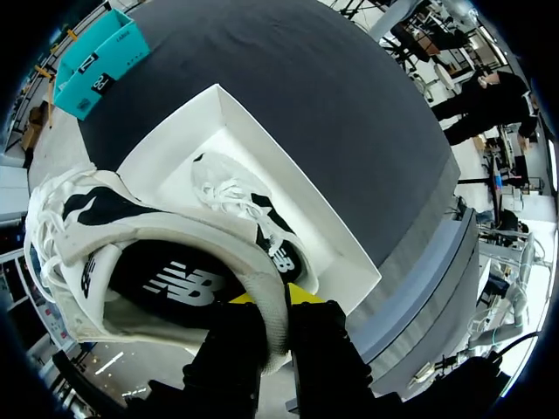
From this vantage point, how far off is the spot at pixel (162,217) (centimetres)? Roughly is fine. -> Roughly 9 centimetres
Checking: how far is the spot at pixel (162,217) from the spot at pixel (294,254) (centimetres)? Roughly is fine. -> Roughly 27 centimetres
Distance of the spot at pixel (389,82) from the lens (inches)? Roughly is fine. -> Roughly 16 inches
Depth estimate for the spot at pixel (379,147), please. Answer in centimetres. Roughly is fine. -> Roughly 39 centimetres
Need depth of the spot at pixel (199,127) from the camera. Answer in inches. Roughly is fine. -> Roughly 10 inches
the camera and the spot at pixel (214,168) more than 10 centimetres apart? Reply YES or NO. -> YES
